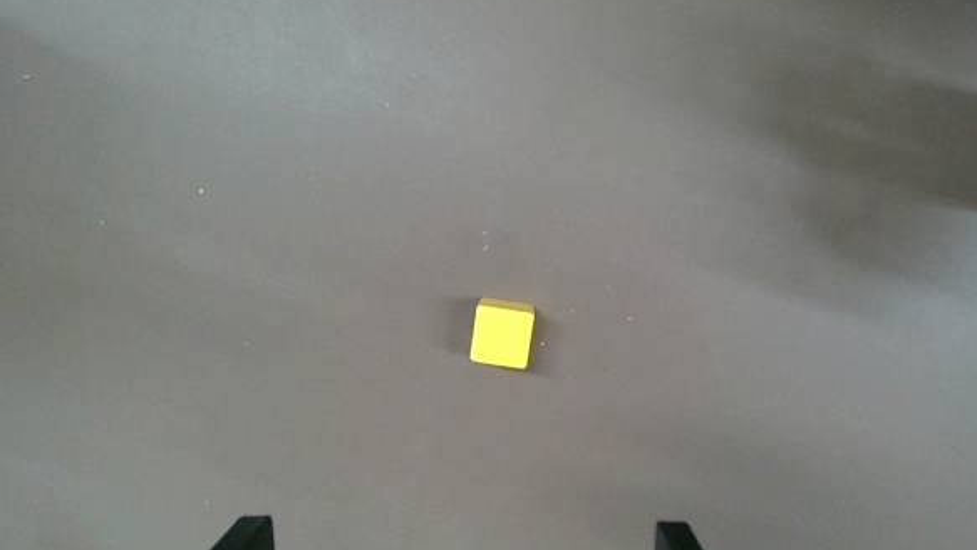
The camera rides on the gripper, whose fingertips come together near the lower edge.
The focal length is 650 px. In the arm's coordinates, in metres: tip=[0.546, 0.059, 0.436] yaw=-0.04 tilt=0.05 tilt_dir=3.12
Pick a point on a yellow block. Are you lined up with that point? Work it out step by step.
Yellow block: pixel (500, 332)
Where the gripper would land: (521, 317)
Gap right in the image ≈ -0.018 m
Gap up in the image ≈ -0.014 m
Image right, in the arm's axes = (cos(yaw), sin(yaw)) = (cos(-0.04), sin(-0.04)) = (0.999, -0.040)
Image up, in the arm's axes = (-sin(yaw), cos(yaw)) = (0.040, 0.999)
Move = gap right × image right + gap up × image up = -0.018 × (0.999, -0.040) + (-0.014) × (0.040, 0.999) = (-0.019, -0.013) m
Target = tip + move = (0.546, 0.059) + (-0.019, -0.013) = (0.527, 0.046) m
Length of the move = √((-0.019)² + (-0.013)²) = 0.023 m
Lined up (within 0.02 m)? 0.023 ≥ 0.02, so no
